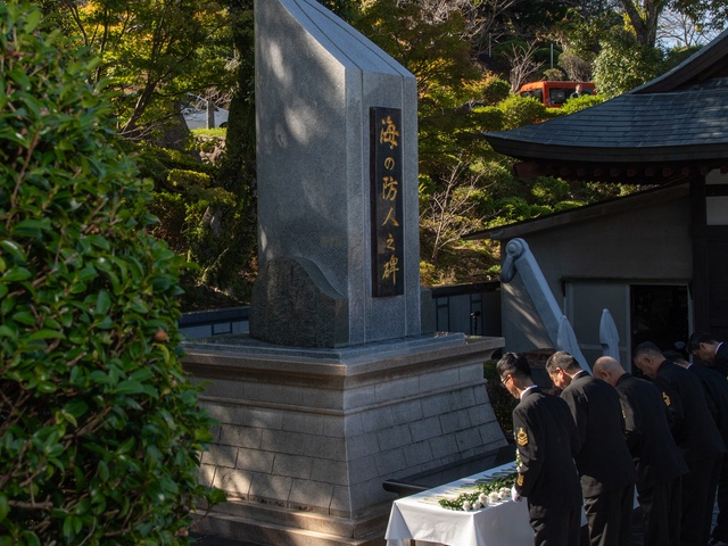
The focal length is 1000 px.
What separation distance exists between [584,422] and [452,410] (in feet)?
8.49

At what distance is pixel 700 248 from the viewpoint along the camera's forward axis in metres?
13.4

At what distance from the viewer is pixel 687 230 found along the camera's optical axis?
46.2 feet

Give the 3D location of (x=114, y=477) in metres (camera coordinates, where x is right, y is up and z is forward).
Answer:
(-0.95, -0.77, 3.80)

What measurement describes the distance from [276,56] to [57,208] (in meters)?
5.56

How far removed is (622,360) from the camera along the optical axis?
52.7ft

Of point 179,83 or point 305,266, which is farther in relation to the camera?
point 179,83

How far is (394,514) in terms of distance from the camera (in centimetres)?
716

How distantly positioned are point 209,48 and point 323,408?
10.8 m

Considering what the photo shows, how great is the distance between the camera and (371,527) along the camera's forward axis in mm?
8089

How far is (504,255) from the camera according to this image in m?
14.4

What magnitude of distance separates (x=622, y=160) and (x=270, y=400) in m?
6.40

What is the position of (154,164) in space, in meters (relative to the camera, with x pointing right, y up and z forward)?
(-3.52, 1.82, 16.60)

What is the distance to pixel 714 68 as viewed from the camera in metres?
13.9

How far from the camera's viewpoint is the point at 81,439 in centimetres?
377

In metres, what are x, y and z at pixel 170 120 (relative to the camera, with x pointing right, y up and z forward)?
(-3.21, 2.53, 16.38)

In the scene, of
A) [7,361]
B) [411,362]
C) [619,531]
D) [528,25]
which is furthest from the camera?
[528,25]

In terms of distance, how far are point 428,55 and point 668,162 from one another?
6.88 m

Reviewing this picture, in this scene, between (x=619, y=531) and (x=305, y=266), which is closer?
(x=619, y=531)

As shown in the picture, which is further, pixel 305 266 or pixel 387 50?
pixel 387 50

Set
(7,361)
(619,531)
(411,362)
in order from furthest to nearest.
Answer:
(411,362), (619,531), (7,361)

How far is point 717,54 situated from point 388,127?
22.2 feet

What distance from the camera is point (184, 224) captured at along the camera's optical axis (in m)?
21.3
